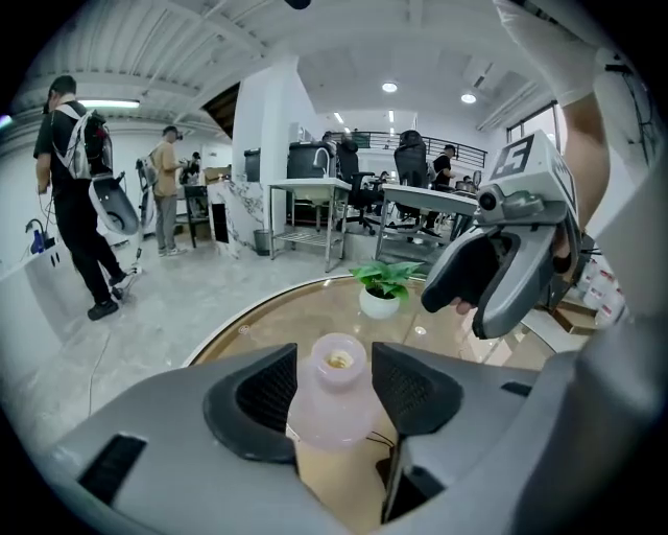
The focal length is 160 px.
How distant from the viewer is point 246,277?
4.047 ft

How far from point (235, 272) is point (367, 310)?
1439 mm

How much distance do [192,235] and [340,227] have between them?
2087mm

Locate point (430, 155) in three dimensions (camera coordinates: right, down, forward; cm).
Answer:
(414.8, -500.1, 545.2)

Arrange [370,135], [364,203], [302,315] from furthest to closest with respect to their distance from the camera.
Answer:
[370,135] → [364,203] → [302,315]

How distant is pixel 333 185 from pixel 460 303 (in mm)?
1216

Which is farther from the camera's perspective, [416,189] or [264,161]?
[264,161]

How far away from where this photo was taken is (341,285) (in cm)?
36.0

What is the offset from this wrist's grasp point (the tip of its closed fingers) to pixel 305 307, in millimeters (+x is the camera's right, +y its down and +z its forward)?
(-70, 25, 197)

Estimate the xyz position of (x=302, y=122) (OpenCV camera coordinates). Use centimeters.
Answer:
(-72.6, -312.1, 262.3)

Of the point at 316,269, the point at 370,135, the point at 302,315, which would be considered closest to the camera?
the point at 302,315

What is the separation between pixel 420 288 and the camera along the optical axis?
1.223ft

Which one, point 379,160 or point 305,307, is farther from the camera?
point 379,160

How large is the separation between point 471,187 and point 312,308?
113.83 inches

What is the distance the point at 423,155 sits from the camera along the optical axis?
3.967 feet

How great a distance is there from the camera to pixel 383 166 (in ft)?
20.31

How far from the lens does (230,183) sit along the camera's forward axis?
124.6 centimetres

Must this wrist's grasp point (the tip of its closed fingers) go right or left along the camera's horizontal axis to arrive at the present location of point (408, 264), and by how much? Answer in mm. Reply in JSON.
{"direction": "right", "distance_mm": 106}

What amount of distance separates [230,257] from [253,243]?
306mm

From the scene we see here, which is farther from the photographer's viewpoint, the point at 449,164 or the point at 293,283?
the point at 449,164

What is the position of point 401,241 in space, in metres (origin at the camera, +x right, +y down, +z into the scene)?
(0.688, -0.284, 1.586)

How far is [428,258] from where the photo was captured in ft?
5.01

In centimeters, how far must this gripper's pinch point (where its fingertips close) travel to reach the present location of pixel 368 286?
13.1

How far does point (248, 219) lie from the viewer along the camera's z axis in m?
1.59

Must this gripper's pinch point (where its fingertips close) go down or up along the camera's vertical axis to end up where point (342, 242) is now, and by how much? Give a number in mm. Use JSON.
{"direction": "up", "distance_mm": 341}

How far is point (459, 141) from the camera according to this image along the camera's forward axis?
4720mm

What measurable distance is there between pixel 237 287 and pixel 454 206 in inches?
66.43
